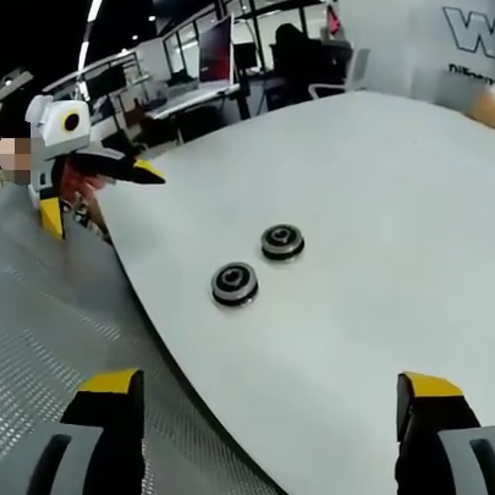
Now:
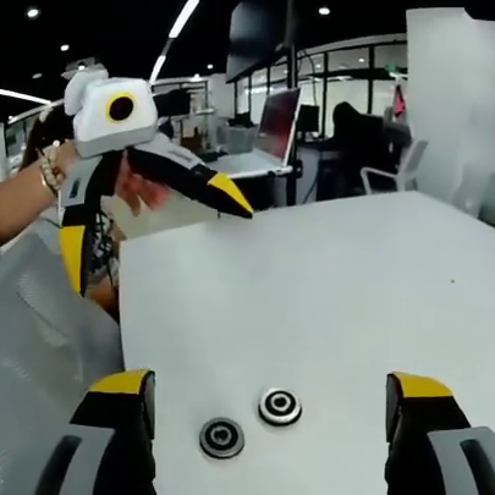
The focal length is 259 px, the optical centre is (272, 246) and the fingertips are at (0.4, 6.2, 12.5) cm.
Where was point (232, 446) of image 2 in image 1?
[244, 285]
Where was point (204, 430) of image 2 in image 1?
[215, 277]
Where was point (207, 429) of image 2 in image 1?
[218, 275]
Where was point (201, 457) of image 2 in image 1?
[217, 311]
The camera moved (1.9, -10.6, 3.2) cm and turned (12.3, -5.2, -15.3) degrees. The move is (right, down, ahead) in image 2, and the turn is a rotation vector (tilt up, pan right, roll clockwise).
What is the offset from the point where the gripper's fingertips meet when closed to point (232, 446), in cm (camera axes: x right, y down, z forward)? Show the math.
In image 1: (244, 285)
Lens distortion: too large to triangulate
Depth ≈ 18.1 cm
Right of the camera ≈ -3.6 cm
Down from the camera ≈ 18.1 cm
From the fingertips = (right, down, depth) − fingertips = (-3.6, 18.1, 18.1) − (0.4, 6.2, 12.5) = (-4.0, 11.9, 5.6) cm
Would closing now pinch that exact spot? no
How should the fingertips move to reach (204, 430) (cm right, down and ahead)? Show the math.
In image 1: (215, 277)
Lens distortion: too large to triangulate
Depth ≈ 19.2 cm
Right of the camera ≈ -6.3 cm
Down from the camera ≈ 17.3 cm
From the fingertips = (right, down, depth) − fingertips = (-6.3, 17.3, 19.2) − (0.4, 6.2, 12.5) = (-6.7, 11.1, 6.7) cm
Would closing now pinch that exact spot? no
